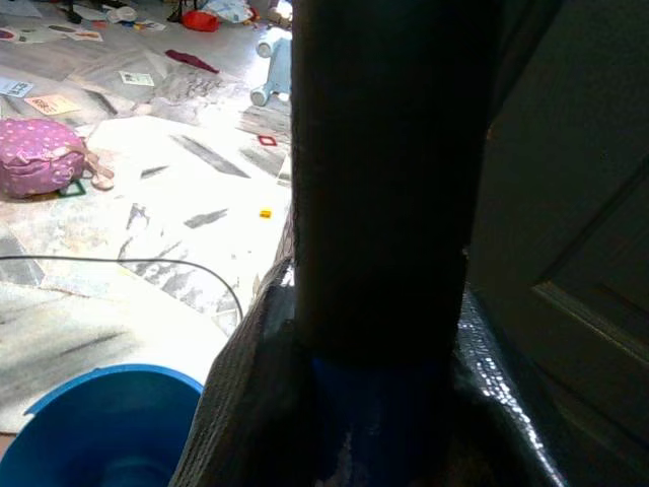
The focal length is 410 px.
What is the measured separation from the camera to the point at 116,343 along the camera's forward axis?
0.912 metres

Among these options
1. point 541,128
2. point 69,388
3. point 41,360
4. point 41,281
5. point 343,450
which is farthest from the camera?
point 41,281

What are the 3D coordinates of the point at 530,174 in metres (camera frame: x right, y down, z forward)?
(0.195, -0.059, 0.382)

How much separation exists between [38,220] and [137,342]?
48.3cm

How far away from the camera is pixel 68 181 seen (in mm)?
1189

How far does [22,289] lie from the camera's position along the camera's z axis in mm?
949

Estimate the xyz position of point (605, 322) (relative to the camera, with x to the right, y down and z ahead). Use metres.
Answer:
(0.268, 0.079, 0.386)

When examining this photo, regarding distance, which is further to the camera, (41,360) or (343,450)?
(41,360)

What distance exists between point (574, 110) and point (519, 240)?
129 mm

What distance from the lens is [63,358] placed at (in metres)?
0.860

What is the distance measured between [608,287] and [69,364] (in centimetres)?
94.0

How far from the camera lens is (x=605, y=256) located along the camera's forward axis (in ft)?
1.201

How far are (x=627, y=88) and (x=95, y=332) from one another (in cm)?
100.5

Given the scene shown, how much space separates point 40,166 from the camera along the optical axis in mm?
1119

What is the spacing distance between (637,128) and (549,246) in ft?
0.398

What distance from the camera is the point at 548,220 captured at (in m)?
0.386

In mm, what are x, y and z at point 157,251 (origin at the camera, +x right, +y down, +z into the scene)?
(-452, 36, 1148)

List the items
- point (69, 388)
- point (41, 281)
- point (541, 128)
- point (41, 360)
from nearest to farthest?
point (541, 128) < point (69, 388) < point (41, 360) < point (41, 281)

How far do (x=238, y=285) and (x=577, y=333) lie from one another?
87.0 centimetres

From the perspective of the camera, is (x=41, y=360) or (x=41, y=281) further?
(x=41, y=281)

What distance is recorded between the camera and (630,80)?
314 millimetres

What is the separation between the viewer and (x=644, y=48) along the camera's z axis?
30.3 cm

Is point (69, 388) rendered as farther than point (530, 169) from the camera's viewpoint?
Yes
